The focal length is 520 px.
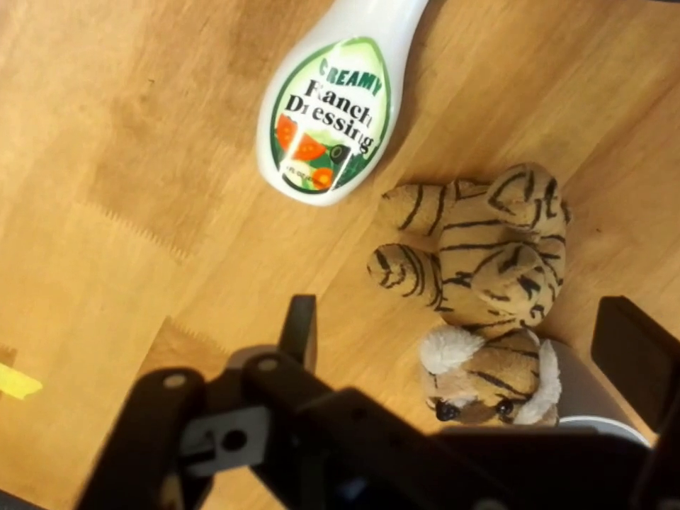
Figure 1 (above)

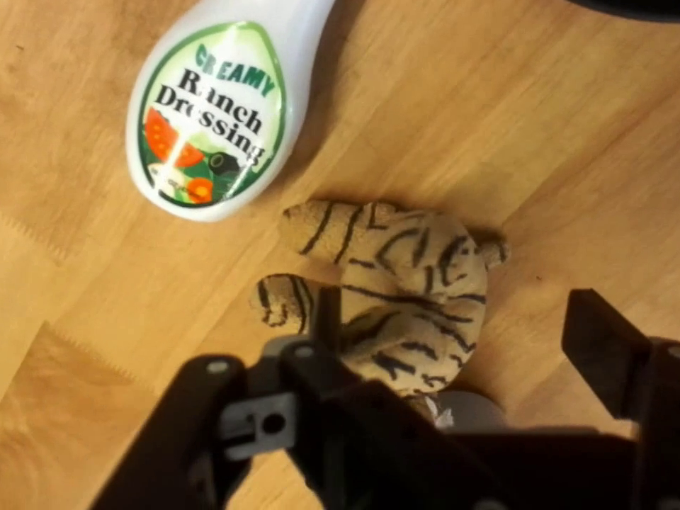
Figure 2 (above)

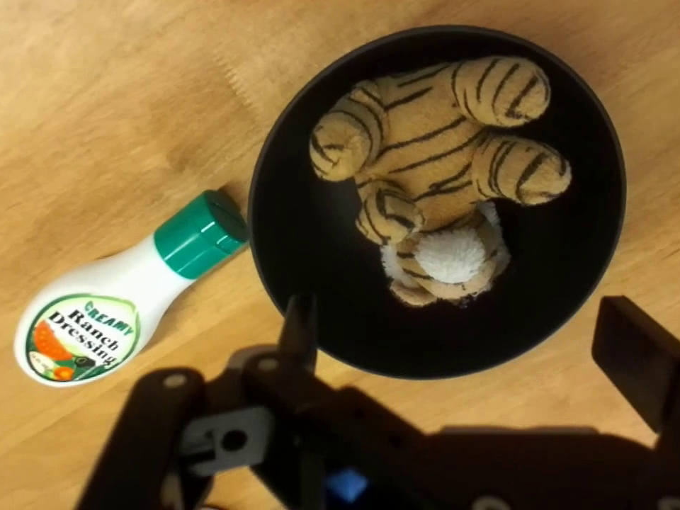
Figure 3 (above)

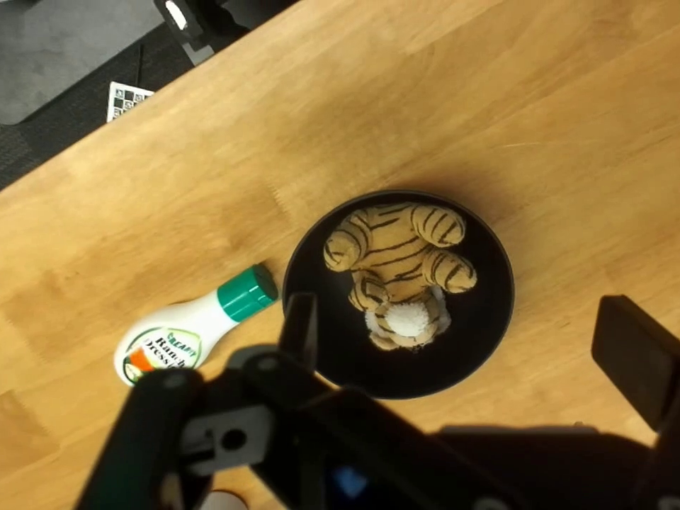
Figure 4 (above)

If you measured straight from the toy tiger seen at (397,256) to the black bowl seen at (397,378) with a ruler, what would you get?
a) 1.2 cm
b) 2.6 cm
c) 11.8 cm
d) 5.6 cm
c) 11.8 cm
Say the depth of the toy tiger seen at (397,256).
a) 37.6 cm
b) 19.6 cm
a) 37.6 cm
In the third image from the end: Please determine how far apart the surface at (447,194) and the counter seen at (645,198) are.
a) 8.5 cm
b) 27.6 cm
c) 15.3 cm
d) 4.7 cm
a) 8.5 cm
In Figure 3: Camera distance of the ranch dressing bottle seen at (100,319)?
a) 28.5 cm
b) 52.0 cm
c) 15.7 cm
a) 28.5 cm
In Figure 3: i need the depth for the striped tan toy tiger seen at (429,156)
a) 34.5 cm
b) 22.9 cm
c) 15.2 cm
b) 22.9 cm
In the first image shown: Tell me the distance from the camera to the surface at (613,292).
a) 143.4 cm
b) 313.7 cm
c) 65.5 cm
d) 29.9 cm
d) 29.9 cm
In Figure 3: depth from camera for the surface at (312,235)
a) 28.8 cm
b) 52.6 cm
a) 28.8 cm
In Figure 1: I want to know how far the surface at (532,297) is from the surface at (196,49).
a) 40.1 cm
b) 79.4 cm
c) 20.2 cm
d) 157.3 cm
c) 20.2 cm
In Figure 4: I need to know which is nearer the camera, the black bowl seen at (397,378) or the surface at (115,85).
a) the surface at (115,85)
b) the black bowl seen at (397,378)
b) the black bowl seen at (397,378)
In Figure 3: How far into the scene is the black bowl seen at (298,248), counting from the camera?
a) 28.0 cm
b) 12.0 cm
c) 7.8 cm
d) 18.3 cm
a) 28.0 cm
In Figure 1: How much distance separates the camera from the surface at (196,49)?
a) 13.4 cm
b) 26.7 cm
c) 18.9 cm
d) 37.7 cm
b) 26.7 cm
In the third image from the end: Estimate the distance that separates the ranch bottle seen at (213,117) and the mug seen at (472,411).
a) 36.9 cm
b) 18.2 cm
b) 18.2 cm
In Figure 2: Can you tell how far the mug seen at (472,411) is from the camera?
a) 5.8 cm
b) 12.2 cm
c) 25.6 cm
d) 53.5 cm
c) 25.6 cm
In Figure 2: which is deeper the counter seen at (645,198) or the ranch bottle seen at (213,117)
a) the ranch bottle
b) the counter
b) the counter
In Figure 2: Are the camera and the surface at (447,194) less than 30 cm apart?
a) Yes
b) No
a) Yes
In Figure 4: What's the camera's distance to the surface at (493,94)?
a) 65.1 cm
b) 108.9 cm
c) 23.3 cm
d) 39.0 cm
d) 39.0 cm
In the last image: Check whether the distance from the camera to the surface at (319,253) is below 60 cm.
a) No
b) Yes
b) Yes
